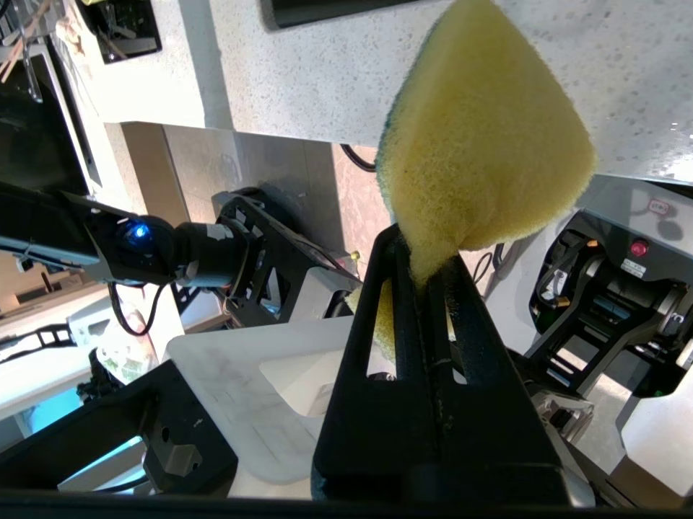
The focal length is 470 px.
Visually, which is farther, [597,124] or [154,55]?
[154,55]

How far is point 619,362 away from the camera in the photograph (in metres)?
1.024

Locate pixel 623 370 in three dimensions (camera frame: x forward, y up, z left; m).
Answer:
(1.022, -0.255, -0.632)

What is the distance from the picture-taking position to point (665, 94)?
0.679 ft

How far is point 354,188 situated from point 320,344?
1.617 meters

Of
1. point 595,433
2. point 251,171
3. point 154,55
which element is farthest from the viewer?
point 251,171

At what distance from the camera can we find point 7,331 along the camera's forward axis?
3110 millimetres

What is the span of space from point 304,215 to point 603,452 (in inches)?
63.61

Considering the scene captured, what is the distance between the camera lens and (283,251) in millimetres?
606

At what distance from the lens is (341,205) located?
205.6 centimetres

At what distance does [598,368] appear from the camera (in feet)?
2.708

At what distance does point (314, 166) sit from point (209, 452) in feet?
6.408

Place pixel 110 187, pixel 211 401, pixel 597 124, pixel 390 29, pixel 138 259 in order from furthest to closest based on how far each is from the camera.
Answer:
pixel 110 187 → pixel 138 259 → pixel 390 29 → pixel 211 401 → pixel 597 124

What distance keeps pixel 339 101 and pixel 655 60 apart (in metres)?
0.247

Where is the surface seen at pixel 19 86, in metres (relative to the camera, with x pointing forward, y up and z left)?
(1.152, 0.419, 0.787)

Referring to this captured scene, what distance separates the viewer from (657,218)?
789 millimetres

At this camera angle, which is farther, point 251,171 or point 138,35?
point 251,171

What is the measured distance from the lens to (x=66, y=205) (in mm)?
480

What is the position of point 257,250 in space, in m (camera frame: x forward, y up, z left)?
(0.637, 0.012, 0.120)

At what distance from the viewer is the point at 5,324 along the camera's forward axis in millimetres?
3105

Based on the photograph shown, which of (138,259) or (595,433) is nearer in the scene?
(138,259)

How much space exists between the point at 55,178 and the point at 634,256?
1432 mm

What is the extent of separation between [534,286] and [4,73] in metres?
1.331
